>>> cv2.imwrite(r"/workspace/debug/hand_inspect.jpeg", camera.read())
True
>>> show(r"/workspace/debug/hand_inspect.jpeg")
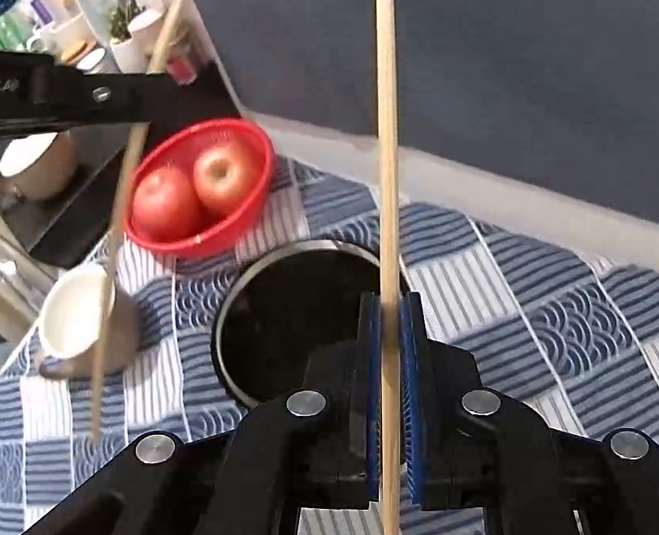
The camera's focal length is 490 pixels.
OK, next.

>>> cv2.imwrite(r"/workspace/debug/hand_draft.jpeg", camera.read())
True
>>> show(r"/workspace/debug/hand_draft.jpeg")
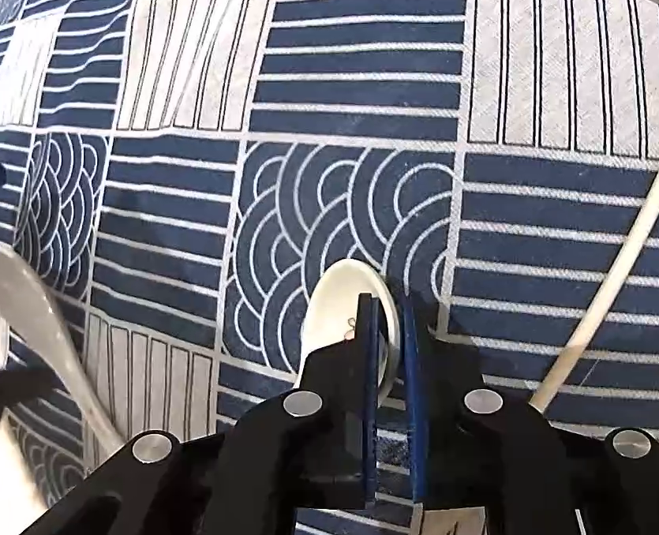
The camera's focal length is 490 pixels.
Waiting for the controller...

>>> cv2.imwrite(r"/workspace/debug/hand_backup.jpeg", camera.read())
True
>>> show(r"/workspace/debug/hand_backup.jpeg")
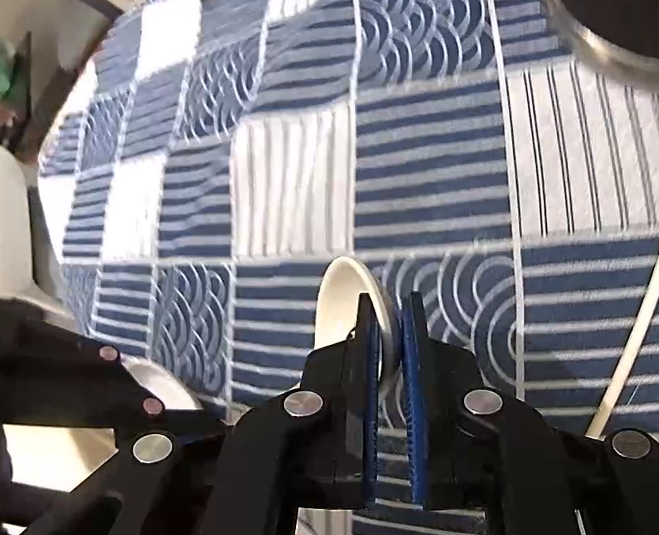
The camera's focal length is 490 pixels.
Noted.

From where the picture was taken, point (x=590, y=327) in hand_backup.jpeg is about 15.5 cm away.
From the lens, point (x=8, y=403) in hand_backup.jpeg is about 13.7 cm away.
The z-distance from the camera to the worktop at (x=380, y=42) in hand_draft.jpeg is 14.3 cm.
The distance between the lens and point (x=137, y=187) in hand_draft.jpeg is 18.2 cm.
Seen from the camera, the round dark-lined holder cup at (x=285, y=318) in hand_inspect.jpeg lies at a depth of 29.2 cm.
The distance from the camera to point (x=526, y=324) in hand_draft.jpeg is 12.3 cm.
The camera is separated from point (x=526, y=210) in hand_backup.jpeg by 17.4 cm.
